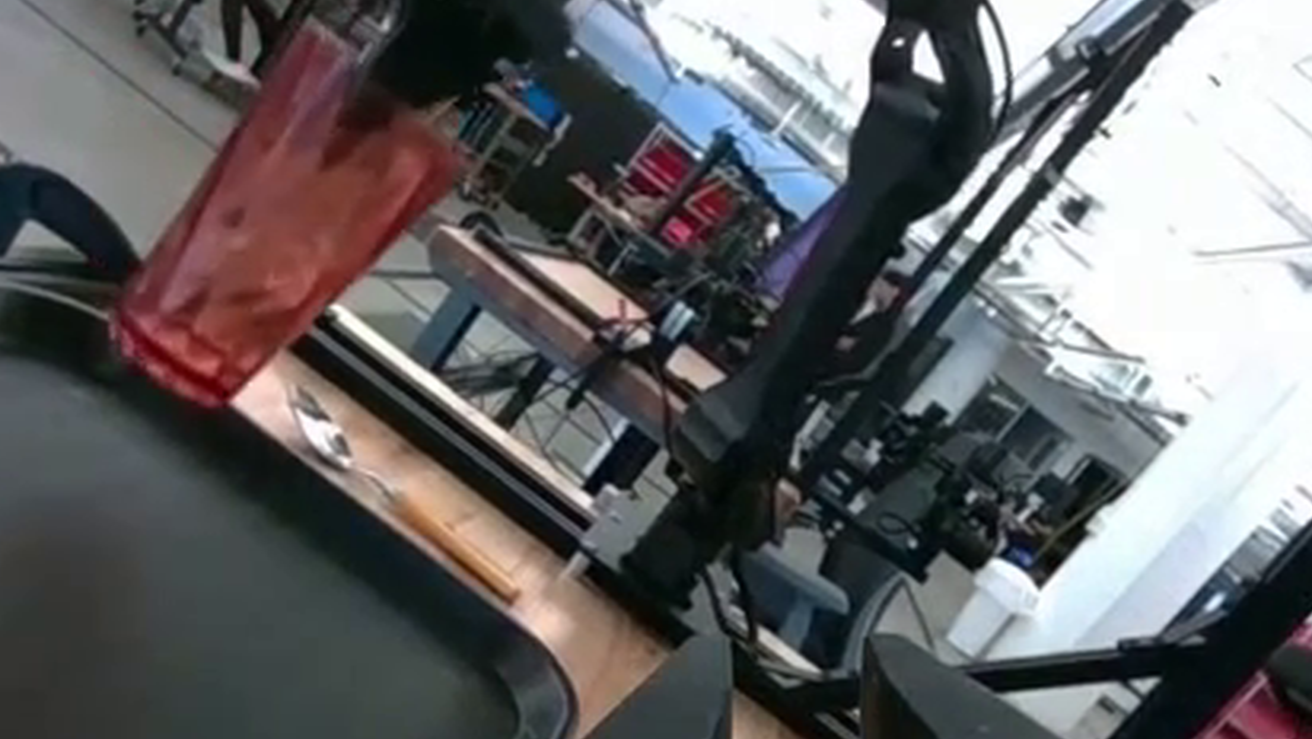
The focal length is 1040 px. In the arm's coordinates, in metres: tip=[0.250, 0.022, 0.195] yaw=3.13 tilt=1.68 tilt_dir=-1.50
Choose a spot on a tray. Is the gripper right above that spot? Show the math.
Tray: pixel (81, 657)
Going straight down, the gripper lands: below the image
Gap right in the image ≈ -0.134 m
Gap up in the image ≈ 0.232 m
Image right, in the arm's axes = (cos(yaw), sin(yaw)) = (cos(3.13), sin(3.13)) = (-1.000, 0.012)
Image up, in the arm's axes = (-sin(yaw), cos(yaw)) = (-0.012, -1.000)
Move = gap right × image right + gap up × image up = -0.134 × (-1.000, 0.012) + 0.232 × (-0.012, -1.000) = (0.131, -0.234) m
Goal = tip + move = (0.250, 0.022) + (0.131, -0.234) = (0.381, -0.212) m
Length of the move = √(0.131² + (-0.234)²) = 0.268 m
Lined up (within 0.02 m)? 0.268 ≥ 0.02, so no
